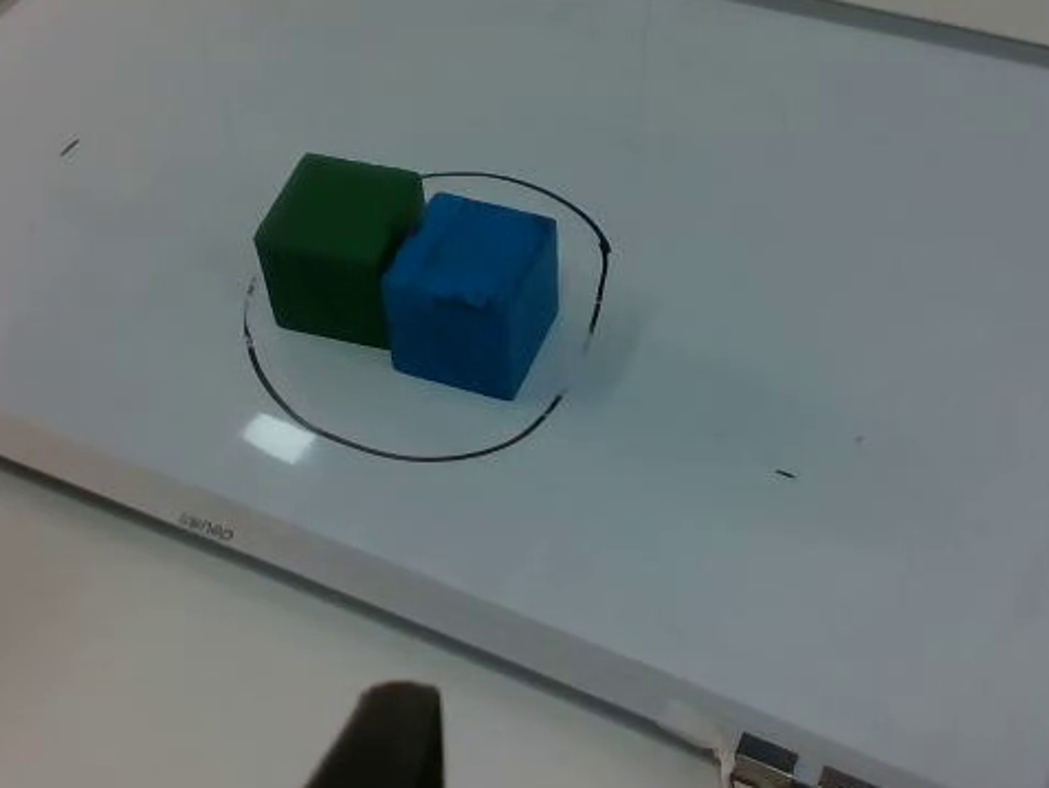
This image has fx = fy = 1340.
teleop here, will the green cube near column 341, row 214 fit between the pads at 30 millimetres open? Answer: No
Estimate how far from the lens the blue cube near column 473, row 278 is. Tell me briefly. Answer: 461 millimetres from the camera.
need distance the green cube near column 341, row 214 to the blue cube near column 473, row 278
Tell me briefly. Answer: roughly 61 millimetres
